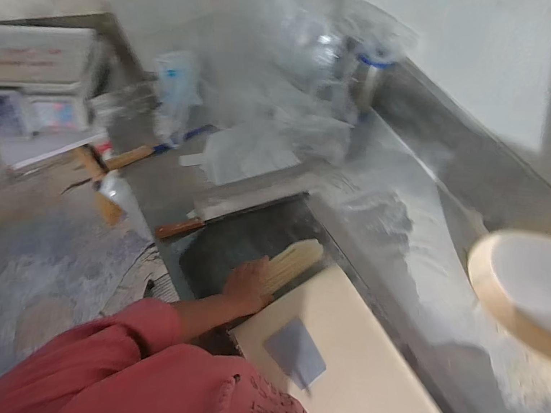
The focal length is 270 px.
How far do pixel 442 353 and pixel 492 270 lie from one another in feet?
0.840

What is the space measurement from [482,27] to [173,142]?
78.2cm

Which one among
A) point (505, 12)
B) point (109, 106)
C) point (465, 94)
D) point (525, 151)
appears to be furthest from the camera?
point (109, 106)

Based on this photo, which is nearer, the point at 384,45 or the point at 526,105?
the point at 526,105

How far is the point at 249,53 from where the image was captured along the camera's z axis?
75.9 centimetres

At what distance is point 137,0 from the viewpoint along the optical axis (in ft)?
2.079

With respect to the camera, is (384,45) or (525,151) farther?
(384,45)

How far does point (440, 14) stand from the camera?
616 millimetres

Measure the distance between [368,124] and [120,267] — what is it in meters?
1.410

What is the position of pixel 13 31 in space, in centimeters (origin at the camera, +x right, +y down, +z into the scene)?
(-74.0, -49.4, 75.7)

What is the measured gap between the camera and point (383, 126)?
87.6cm

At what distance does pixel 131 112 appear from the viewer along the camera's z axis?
868 mm

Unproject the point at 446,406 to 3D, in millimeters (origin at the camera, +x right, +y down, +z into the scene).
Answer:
(371, 434, 581)

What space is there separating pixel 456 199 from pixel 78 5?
1412 mm

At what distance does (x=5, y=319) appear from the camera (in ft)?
4.277

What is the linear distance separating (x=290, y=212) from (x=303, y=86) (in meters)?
0.384

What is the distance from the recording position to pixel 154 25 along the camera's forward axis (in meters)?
0.679

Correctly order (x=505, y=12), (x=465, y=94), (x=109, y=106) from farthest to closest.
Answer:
(x=109, y=106), (x=465, y=94), (x=505, y=12)

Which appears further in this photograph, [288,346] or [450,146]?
[450,146]

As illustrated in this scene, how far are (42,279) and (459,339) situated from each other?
1.822 metres

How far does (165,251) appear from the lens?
2.184ft

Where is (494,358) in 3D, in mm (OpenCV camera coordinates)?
(521, 361, 638)

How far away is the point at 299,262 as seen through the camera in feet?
2.142
